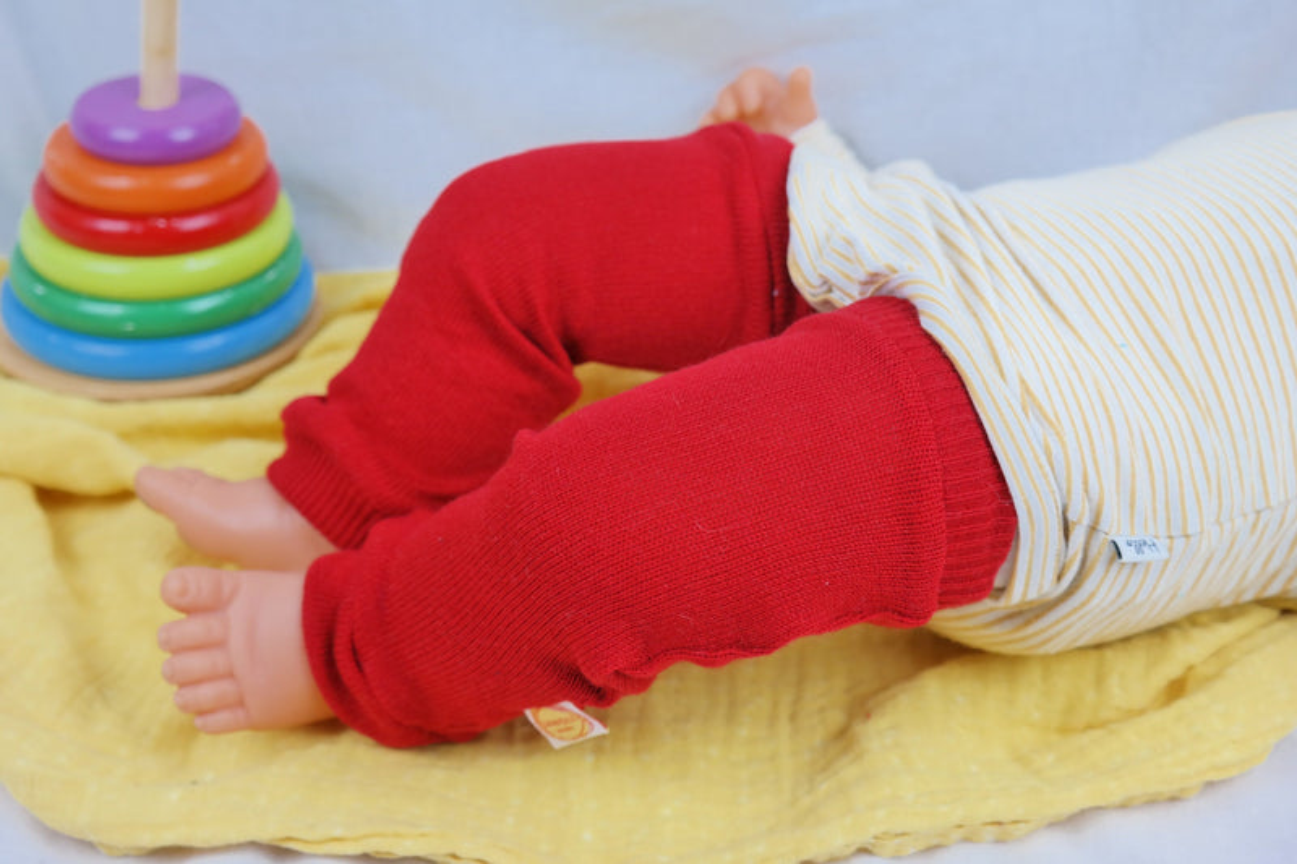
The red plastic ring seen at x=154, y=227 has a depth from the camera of 831 mm.
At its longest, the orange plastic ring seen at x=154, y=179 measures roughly 85 mm.
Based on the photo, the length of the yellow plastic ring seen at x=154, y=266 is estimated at 100 mm.
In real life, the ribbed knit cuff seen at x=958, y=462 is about 91 mm long.
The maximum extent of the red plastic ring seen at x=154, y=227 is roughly 89 mm.
